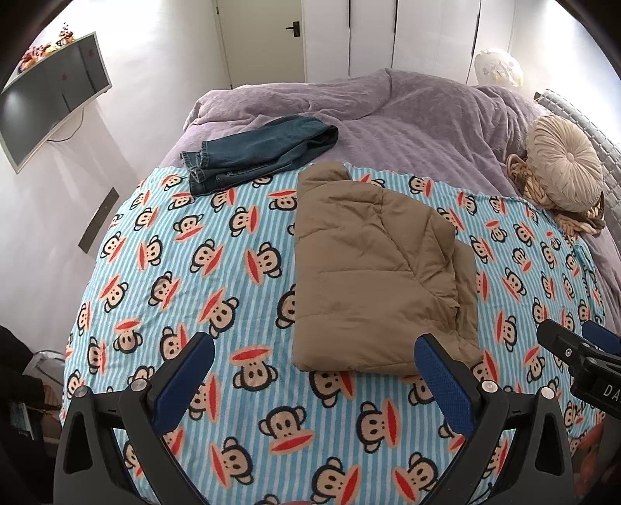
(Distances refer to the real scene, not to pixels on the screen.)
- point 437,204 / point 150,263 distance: 685 mm
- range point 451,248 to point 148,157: 1758 mm
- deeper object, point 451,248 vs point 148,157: point 148,157
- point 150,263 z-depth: 429 mm
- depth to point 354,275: 303 mm
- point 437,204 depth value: 532 mm
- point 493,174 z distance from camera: 596 mm
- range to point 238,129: 716 mm
